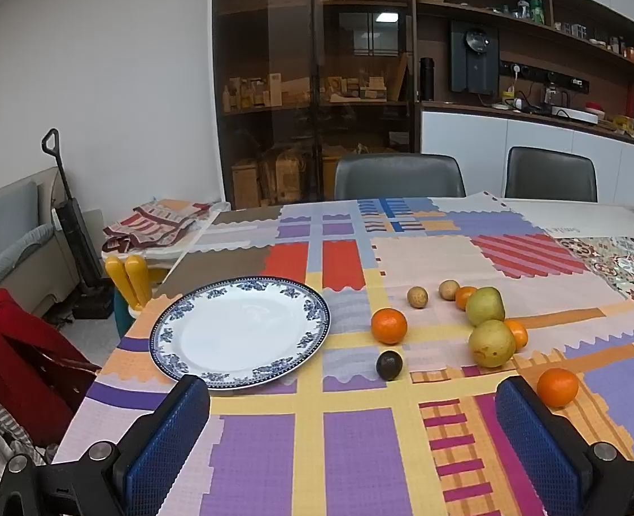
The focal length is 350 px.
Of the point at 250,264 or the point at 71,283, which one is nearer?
the point at 250,264

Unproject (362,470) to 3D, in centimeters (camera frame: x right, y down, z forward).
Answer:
(3.2, 16.2, 22.9)

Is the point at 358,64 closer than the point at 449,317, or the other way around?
the point at 449,317

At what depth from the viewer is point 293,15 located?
3.947 ft

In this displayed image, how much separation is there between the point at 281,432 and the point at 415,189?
0.780m

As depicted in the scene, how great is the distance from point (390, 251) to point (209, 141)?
1.437 m

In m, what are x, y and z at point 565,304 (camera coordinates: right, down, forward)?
(0.344, 0.061, 0.391)

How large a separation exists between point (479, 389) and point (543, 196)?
0.975 meters

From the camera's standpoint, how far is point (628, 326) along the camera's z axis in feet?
1.063

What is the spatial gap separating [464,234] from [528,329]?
0.311 m

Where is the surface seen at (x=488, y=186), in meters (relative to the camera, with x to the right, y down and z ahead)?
(0.731, -0.322, 1.352)

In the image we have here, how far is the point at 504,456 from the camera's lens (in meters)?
0.216

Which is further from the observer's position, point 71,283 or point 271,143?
point 71,283

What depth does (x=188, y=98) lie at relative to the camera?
158.4 cm

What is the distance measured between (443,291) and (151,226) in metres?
1.430

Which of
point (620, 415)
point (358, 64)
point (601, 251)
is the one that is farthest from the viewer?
point (358, 64)

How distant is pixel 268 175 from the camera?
1564 mm

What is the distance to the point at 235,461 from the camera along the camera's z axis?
0.794ft

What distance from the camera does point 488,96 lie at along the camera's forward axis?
152.0 cm

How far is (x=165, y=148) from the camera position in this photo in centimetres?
169.0

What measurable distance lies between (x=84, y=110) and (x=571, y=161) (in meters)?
2.375

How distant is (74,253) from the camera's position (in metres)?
1.686

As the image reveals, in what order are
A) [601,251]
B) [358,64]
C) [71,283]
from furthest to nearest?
[71,283] > [358,64] > [601,251]
